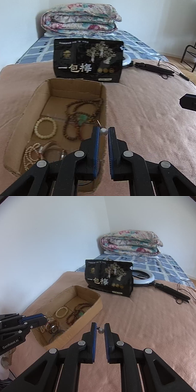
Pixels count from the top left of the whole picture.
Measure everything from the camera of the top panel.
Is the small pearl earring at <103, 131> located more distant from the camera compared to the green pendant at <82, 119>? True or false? false
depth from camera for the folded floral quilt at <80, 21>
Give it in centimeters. 93.8 centimeters
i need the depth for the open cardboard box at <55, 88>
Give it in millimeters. 338 millimeters
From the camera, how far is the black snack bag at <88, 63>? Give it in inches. 15.5 inches
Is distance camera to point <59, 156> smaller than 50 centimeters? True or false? true
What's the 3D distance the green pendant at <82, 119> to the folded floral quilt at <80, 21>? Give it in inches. 38.9 inches
